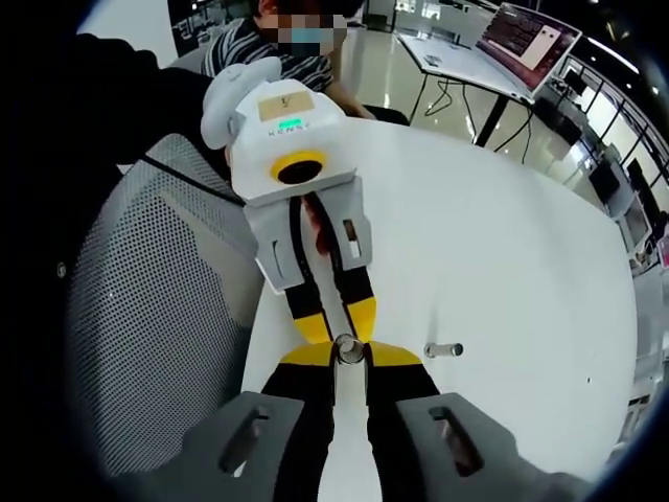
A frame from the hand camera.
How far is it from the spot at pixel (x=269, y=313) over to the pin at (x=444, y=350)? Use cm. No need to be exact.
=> Estimated: 18 centimetres.
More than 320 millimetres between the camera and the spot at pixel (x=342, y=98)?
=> yes
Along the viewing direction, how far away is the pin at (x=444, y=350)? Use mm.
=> It's about 169 millimetres away.
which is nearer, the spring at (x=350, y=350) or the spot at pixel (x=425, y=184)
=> Going with the spring at (x=350, y=350).
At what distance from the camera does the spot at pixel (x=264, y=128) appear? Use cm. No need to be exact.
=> Somewhere near 8 centimetres.
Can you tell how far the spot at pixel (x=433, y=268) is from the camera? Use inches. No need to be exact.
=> Approximately 10 inches.
